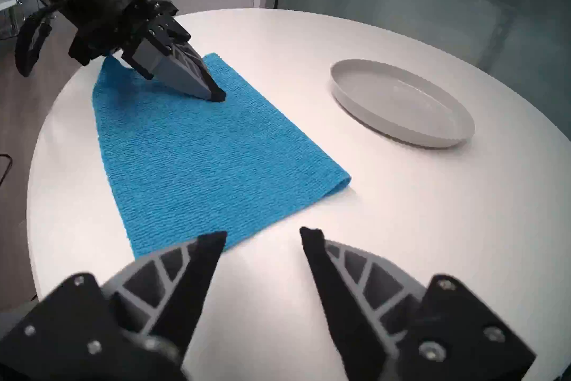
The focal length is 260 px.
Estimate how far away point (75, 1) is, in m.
0.17
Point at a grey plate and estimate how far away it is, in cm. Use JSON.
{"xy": [392, 100], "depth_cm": 32.2}
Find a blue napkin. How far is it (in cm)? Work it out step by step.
Location: (192, 165)
Opposite edges: (102, 159), (307, 137)
Apparent size = √((307 - 102)² + (159 - 137)²) = 206 px
Real size ≈ 16.0 cm
Distance = focal length · real size / apparent size = 260 · 16.0 / 206 = 20.2 cm
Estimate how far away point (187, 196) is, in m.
0.17
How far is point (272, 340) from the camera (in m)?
0.11
